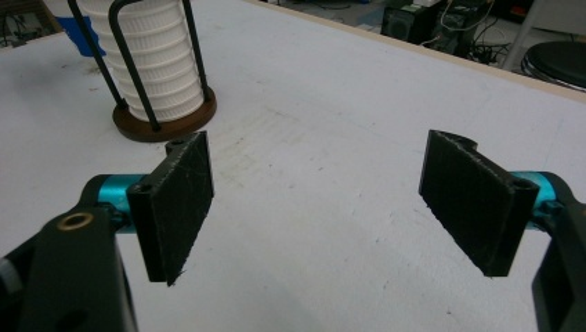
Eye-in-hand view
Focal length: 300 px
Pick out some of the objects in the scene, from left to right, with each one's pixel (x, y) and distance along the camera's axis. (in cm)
1. black wire cup holder: [151, 130], 29.0 cm
2. white paper cup stack: [156, 33], 24.8 cm
3. black computer tower: [402, 20], 147.6 cm
4. black computer tower: [454, 32], 151.5 cm
5. black stool: [563, 64], 85.9 cm

